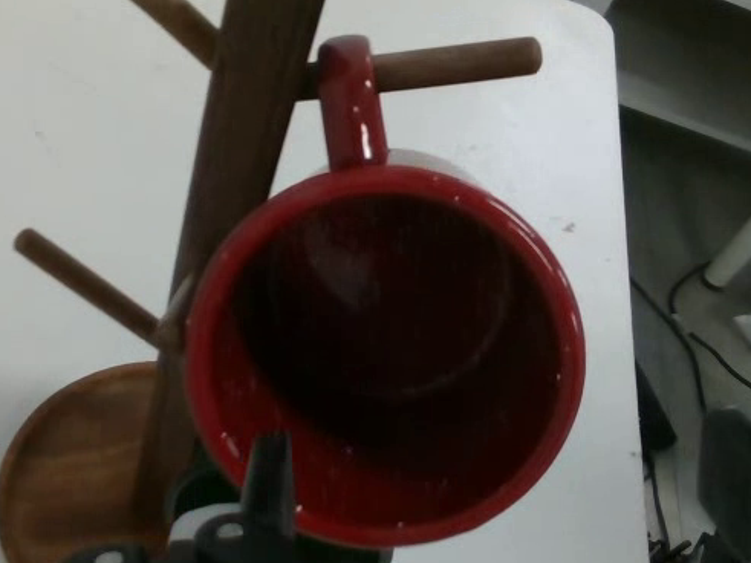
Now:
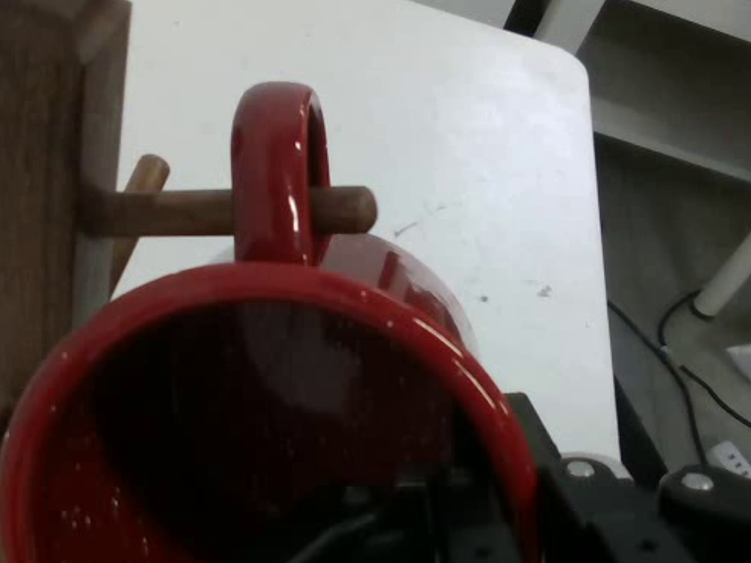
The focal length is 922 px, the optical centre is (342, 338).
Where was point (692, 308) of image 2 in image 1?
[702, 279]
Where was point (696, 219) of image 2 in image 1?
[709, 193]
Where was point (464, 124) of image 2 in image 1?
hidden
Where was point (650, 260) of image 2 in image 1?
[663, 231]
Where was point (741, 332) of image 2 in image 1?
[748, 304]
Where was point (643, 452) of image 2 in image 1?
[650, 411]
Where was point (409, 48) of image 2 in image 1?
[445, 1]
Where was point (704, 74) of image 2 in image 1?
[721, 50]
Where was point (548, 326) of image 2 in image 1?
[571, 259]
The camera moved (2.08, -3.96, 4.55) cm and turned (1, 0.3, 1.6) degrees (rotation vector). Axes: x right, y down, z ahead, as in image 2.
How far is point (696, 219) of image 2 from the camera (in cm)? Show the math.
Match in image 1: (709, 193)
Lens distortion: small
Corrected for the turn = (709, 193) rotated by (-1, -0.3, -1.6) degrees = (699, 200)
Parallax in y = 200 - 219 = -19 px
Pixels from centre = 200 - 338 = -138 px
Depth = (focal length * move down - pixels from centre * move ahead) / parallax = (922 * (-3.96) - (-138) * 4.55) / (-19) = (-3651.12 - (-627.9)) / (-19) = -3023.22 / (-19) = 159.1 cm
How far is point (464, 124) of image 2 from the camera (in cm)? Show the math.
Match in image 1: hidden, so can't triangulate
Depth ~ 67.3 cm
